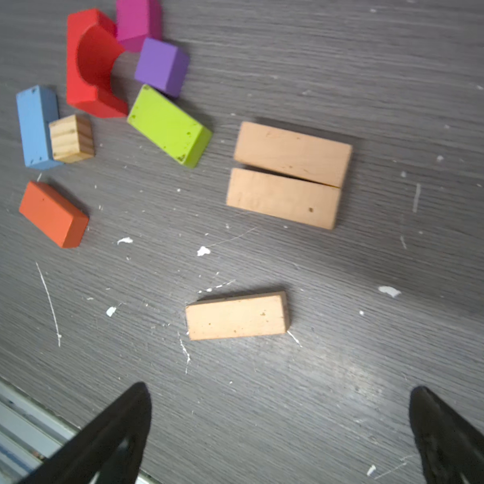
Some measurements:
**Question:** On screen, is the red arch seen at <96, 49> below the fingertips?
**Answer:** no

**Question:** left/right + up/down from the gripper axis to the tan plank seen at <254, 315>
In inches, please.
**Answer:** left: 0.6 / down: 1.5

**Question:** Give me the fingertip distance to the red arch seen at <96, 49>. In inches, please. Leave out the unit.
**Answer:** 10.4

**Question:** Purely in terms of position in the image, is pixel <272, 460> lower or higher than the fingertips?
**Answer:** lower

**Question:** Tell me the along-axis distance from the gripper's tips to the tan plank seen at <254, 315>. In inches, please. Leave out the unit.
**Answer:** 3.3

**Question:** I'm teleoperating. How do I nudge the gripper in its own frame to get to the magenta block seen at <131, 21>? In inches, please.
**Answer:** left: 4.2 / up: 5.3 / forward: 7.4

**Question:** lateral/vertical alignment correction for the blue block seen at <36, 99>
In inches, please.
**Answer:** left: 8.1 / up: 3.4

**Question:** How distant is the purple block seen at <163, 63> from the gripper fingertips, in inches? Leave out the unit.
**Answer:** 8.5

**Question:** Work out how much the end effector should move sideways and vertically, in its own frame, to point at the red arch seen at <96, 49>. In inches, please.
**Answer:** left: 5.5 / up: 4.7

